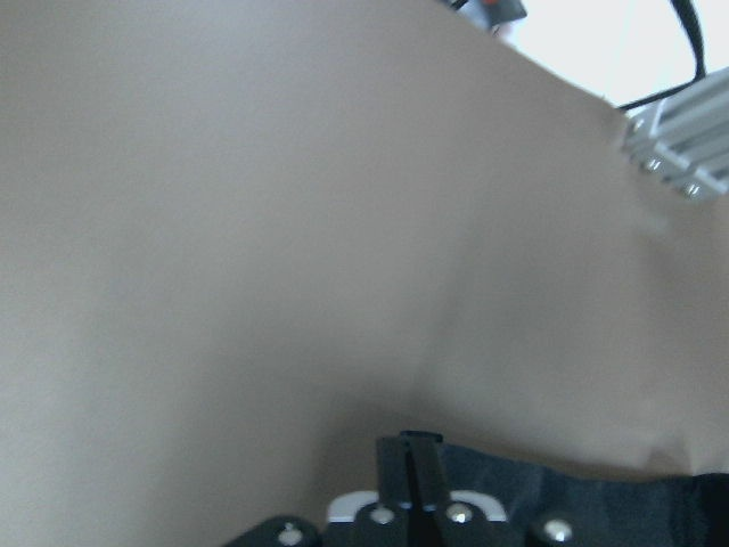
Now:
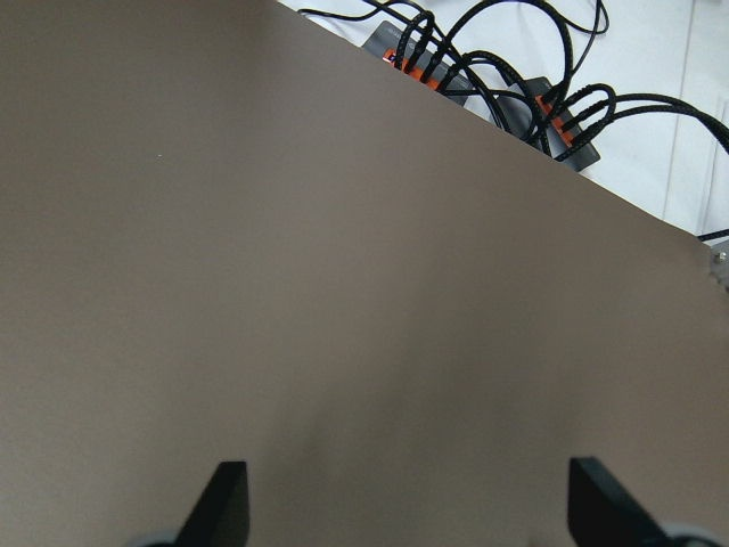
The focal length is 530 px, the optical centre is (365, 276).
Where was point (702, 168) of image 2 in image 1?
out of view
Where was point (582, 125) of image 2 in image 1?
out of view
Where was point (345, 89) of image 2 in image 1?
out of view
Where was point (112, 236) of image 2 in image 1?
out of view
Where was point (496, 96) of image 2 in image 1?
out of view
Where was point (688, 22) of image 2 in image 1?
out of view
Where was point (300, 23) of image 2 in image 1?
out of view
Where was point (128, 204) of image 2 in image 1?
out of view
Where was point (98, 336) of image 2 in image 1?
out of view
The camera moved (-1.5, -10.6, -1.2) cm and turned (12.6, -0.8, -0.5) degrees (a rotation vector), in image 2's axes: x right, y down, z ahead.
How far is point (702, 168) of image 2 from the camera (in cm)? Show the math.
Match in image 1: out of view, so can't triangulate
Depth ≈ 54.3 cm
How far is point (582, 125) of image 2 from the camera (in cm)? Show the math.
Match in image 1: out of view, so can't triangulate
Depth ≈ 48.2 cm
